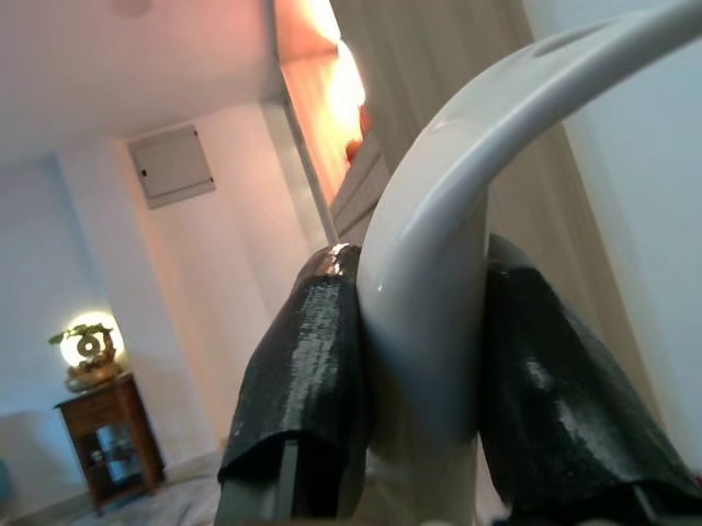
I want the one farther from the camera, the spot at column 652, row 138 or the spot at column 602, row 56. Farther: the spot at column 652, row 138
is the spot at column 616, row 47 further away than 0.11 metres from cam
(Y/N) N.
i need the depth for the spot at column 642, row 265 Estimated at 0.94 metres.
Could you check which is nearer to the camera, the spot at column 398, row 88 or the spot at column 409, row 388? The spot at column 409, row 388, it seems.
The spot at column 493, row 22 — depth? About 1.00 metres from the camera.
